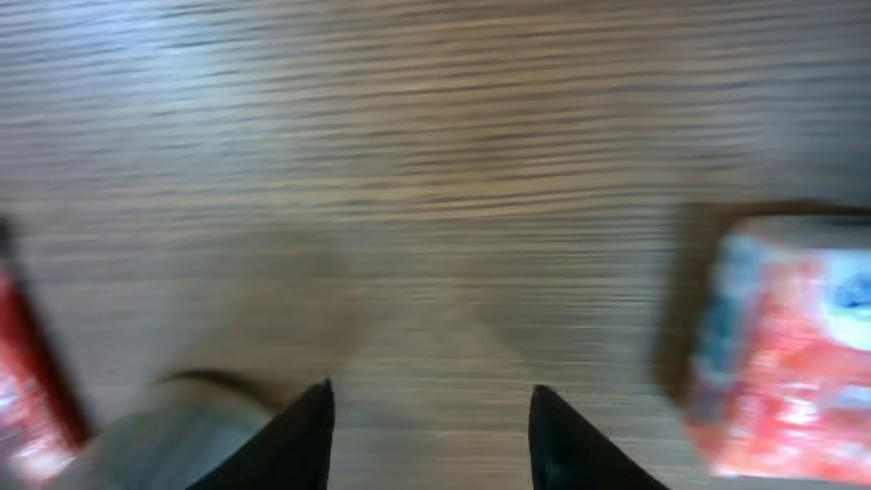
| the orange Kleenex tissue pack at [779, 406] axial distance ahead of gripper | 15 mm |
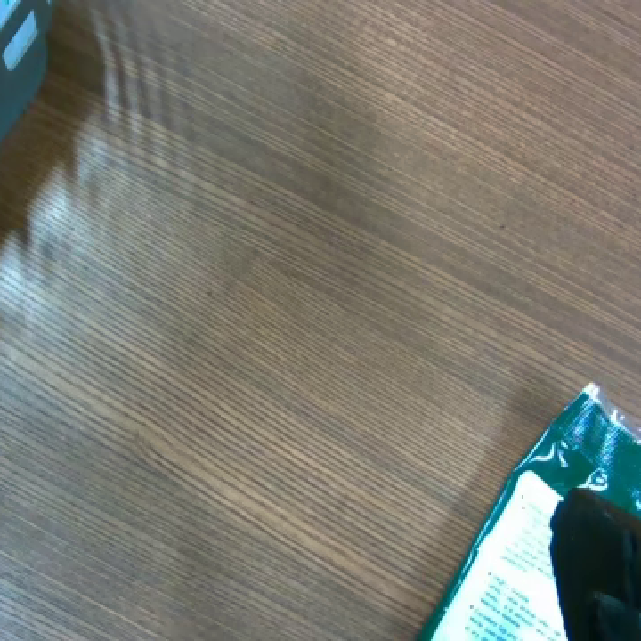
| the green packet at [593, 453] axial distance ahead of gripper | 128 mm |
